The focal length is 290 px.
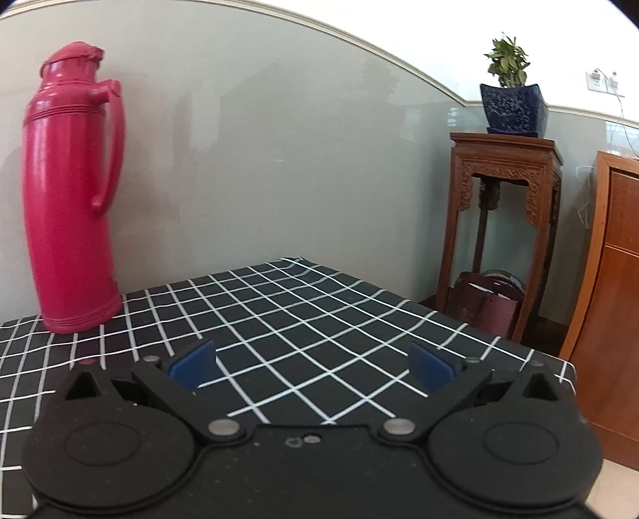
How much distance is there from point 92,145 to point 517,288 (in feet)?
3.49

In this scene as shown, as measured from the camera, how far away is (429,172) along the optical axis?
2.889 ft

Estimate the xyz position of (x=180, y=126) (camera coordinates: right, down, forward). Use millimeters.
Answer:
(-217, -236, 415)

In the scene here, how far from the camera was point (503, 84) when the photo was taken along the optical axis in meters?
0.65

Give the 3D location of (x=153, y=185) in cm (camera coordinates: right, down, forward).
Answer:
(-25.3, -13.4, 41.4)

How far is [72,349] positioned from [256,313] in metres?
0.23

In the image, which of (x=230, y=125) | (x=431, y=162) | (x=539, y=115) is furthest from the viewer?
(x=431, y=162)

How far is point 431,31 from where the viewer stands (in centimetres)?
78.5

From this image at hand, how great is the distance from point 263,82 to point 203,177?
8.78 inches

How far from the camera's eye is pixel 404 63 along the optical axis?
0.70m

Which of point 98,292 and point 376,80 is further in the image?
point 376,80

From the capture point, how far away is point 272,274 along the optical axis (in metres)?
0.50

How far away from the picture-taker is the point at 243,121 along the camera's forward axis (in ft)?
1.58

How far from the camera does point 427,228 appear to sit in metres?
0.94

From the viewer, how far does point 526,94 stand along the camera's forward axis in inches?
20.81

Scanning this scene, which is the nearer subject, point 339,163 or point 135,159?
point 135,159

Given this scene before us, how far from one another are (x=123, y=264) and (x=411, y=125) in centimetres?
82.0

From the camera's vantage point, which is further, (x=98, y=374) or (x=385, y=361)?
(x=385, y=361)

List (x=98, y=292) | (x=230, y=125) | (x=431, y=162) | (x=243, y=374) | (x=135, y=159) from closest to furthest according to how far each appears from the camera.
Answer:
1. (x=243, y=374)
2. (x=98, y=292)
3. (x=135, y=159)
4. (x=230, y=125)
5. (x=431, y=162)

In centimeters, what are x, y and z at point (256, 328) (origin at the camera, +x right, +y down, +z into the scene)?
(-6.3, 6.7, 32.8)

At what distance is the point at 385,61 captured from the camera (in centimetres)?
66.1

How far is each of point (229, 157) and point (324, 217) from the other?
0.26 m

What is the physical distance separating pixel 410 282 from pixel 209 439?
0.94 metres
